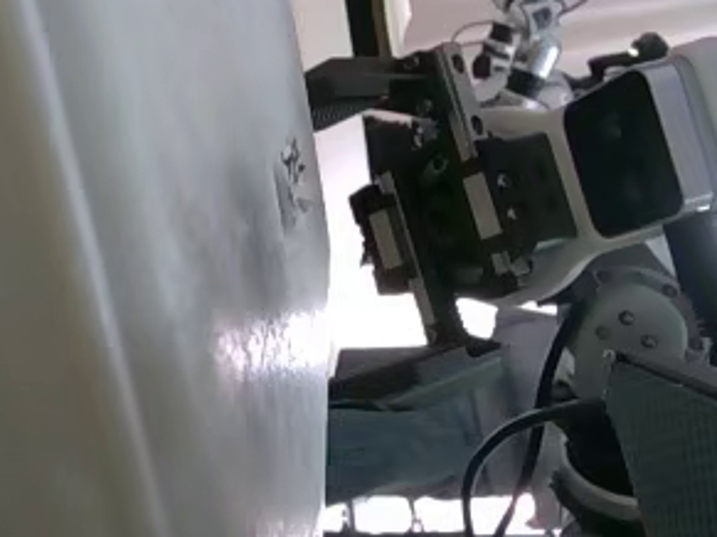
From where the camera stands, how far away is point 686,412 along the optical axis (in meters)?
0.090

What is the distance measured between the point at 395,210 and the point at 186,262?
0.740 ft

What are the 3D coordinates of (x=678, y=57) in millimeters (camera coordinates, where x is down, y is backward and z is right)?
(-52, -257, 78)

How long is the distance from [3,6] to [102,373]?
0.85 inches

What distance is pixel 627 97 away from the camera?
0.254 m

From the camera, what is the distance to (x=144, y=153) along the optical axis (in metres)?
0.062

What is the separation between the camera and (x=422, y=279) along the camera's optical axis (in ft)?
0.962

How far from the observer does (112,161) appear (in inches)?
2.25

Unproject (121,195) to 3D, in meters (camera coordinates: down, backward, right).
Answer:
(-0.004, -0.058, -0.014)

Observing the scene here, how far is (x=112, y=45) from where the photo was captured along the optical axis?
0.060 meters

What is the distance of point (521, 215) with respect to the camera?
0.903 feet

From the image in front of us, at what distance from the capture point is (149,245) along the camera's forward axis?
0.198 ft

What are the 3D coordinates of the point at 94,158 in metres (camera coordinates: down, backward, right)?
(-0.006, -0.056, -0.015)

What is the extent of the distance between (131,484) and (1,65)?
2.6 cm

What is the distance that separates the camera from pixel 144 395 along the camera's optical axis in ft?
0.192
